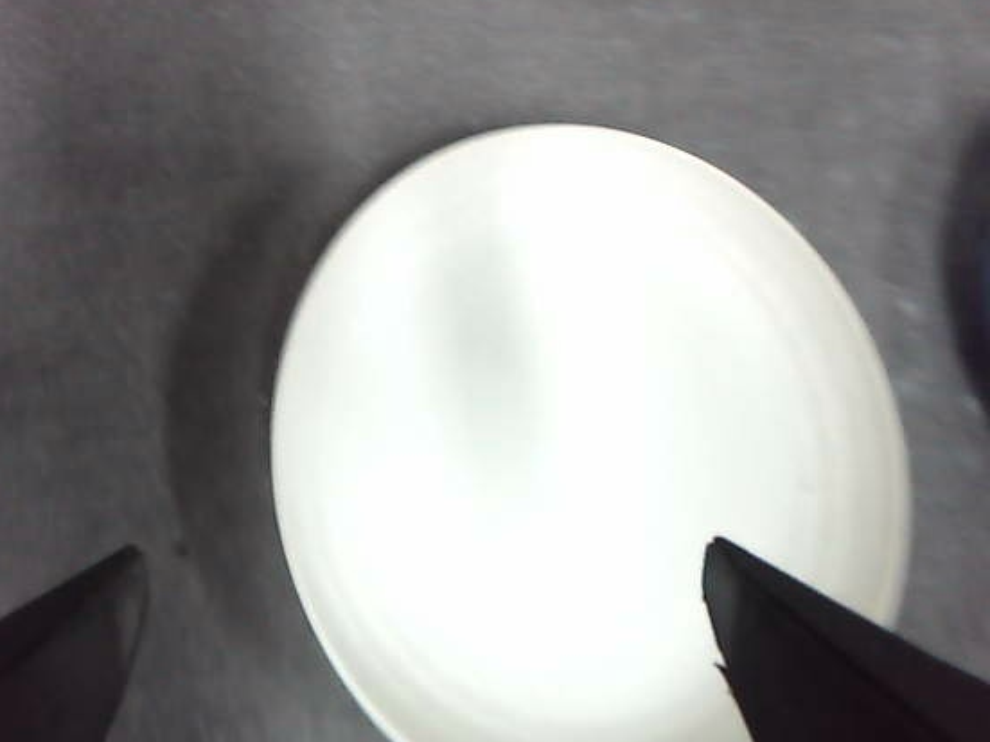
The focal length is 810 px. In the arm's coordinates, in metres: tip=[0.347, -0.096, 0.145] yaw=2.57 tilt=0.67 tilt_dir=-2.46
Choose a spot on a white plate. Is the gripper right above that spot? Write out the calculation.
White plate: pixel (572, 360)
Going straight down, the gripper lands at: (341, 581)
Error right in the picture ~ 0.077 m
Error up in the picture ~ 0.071 m
Picture right, in the arm's axes = (cos(yaw), sin(yaw)) = (cos(2.57), sin(2.57)) = (-0.841, 0.541)
Picture up, in the arm's axes = (-sin(yaw), cos(yaw)) = (-0.541, -0.841)
Move = error right * picture right + error up * picture up = 0.077 * (-0.841, 0.541) + 0.071 * (-0.541, -0.841) = (-0.103, -0.018) m
New position = tip + move = (0.347, -0.096) + (-0.103, -0.018) = (0.244, -0.114) m
Length of the move = sqrt((-0.103)**2 + (-0.018)**2) = 0.105 m
Lined up (within 0.02 m)? 0.105 >= 0.02, so no
